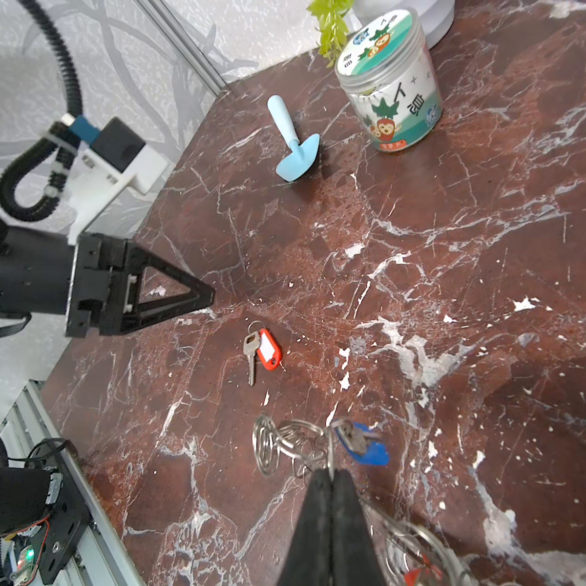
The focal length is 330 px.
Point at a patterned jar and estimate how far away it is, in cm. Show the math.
Pixel: (393, 96)
Edge pixels: (347, 96), (433, 68)
Size in pixels = sqrt((433 - 347)^2 + (96 - 68)^2) = 90 px
Actual size ≈ 8.3 cm
Distance from the camera = focal length * actual size / size in pixels = 330 * 8.3 / 90 = 30.4 cm
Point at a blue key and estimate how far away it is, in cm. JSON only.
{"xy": [369, 449], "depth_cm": 23.9}
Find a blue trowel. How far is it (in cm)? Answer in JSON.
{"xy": [294, 142], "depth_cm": 45.9}
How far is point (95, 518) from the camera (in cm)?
36.6
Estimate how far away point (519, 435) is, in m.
0.197
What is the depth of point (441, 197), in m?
0.301
